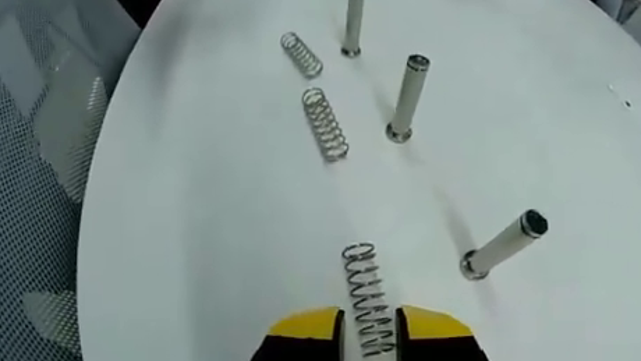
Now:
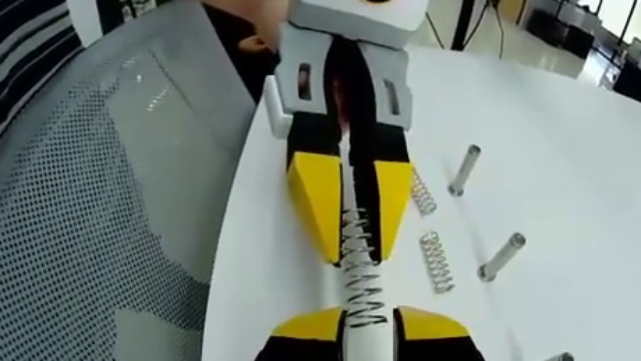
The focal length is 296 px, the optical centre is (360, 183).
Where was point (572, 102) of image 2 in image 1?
out of view
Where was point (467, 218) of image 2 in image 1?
[370, 75]
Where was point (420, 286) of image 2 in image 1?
[303, 153]
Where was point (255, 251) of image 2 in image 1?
[122, 158]
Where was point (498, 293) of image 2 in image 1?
[416, 152]
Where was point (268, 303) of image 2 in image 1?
[130, 209]
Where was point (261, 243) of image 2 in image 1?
[128, 148]
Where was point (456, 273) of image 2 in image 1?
[353, 133]
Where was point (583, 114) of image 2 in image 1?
out of view
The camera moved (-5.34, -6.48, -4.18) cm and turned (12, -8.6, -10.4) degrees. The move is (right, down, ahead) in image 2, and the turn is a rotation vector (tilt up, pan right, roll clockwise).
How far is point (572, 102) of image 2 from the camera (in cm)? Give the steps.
In image 1: out of view, so can't triangulate
Estimated depth ≈ 50.4 cm
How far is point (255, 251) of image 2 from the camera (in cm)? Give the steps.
In image 1: (122, 158)
Lens distortion: too large to triangulate
Estimated depth ≈ 22.5 cm
